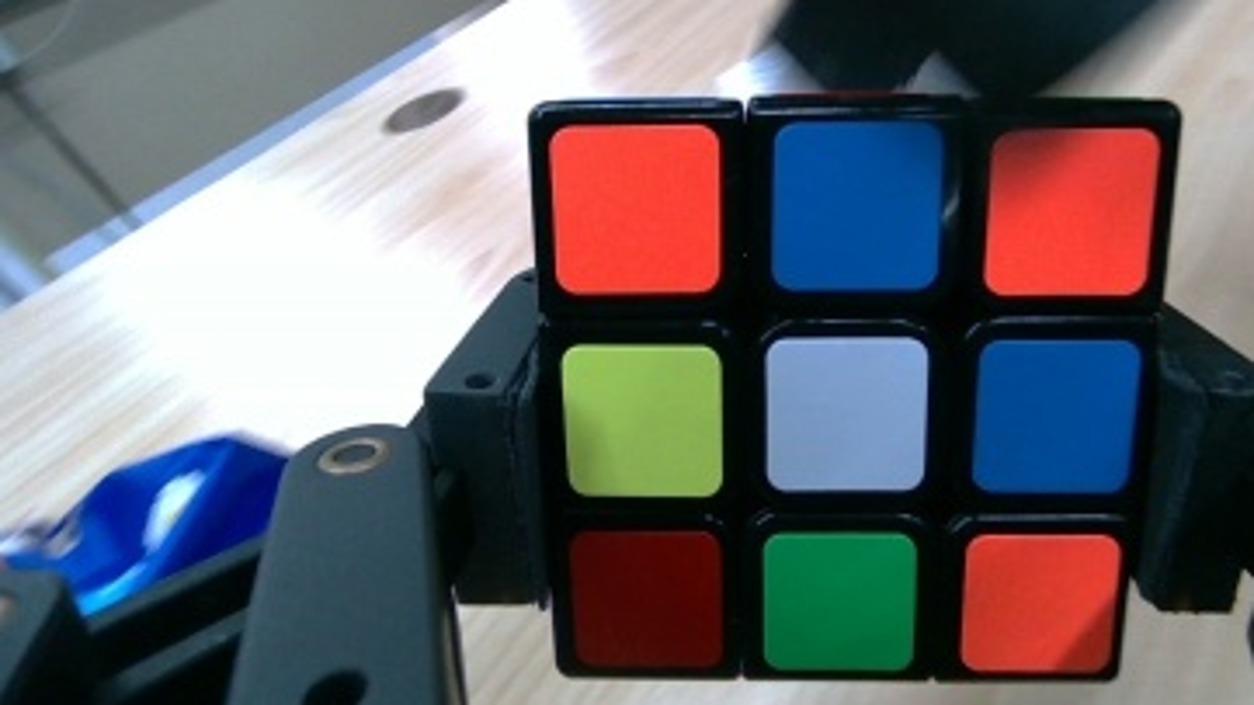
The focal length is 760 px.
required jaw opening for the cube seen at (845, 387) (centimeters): 1.6
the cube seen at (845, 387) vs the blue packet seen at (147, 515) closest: cube
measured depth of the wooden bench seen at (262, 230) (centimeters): 37.5
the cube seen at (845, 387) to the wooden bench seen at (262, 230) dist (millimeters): 391
